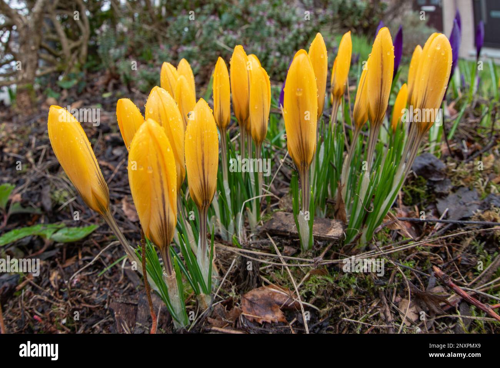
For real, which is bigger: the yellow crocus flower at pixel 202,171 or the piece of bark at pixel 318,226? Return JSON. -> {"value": "yellow crocus flower"}
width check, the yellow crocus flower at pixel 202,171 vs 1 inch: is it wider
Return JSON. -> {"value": false}
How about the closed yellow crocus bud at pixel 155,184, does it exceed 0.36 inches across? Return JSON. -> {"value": true}
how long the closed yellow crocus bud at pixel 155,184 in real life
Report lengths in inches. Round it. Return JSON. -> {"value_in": 3}
